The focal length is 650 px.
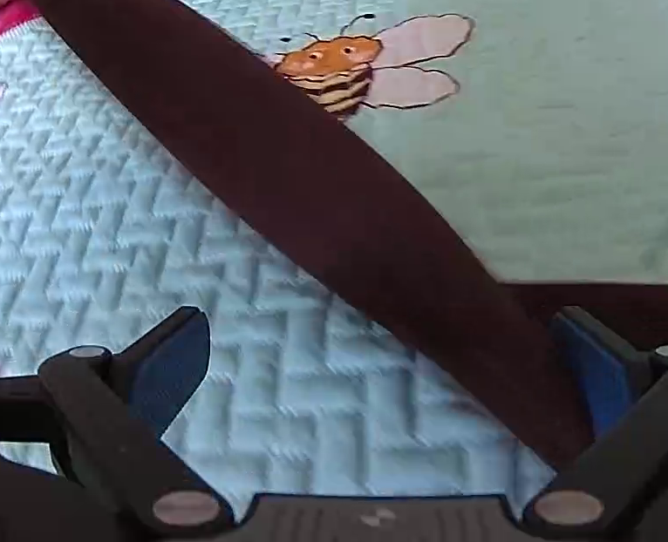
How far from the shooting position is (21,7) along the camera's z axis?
21.11 inches

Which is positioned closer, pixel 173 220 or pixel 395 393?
pixel 395 393

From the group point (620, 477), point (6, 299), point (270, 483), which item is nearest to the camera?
point (620, 477)

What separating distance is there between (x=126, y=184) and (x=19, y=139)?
127 mm

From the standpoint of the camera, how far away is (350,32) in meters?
0.421

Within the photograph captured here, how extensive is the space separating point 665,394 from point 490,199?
0.198 m

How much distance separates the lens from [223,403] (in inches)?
8.58

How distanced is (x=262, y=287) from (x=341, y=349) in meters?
0.047

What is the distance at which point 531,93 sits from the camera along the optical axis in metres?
0.326

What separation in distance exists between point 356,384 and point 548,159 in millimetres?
144

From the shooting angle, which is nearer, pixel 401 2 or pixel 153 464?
pixel 153 464

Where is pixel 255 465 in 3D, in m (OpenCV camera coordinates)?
(-0.025, 0.062, 0.198)

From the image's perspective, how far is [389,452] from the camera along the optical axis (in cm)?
19.3

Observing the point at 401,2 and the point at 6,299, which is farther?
the point at 401,2

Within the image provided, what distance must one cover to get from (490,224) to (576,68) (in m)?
0.145

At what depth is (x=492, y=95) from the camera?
1.085 ft

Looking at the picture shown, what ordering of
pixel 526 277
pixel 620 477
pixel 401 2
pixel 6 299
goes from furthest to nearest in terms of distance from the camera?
pixel 401 2, pixel 6 299, pixel 526 277, pixel 620 477

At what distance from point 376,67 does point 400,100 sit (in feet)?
0.151

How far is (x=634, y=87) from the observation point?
1.026 ft

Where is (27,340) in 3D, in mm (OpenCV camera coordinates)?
(-131, 33, 256)

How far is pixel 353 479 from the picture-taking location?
0.188 m

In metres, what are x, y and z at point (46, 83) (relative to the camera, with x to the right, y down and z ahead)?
(-0.225, -0.136, 0.453)

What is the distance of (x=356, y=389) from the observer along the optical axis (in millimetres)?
212
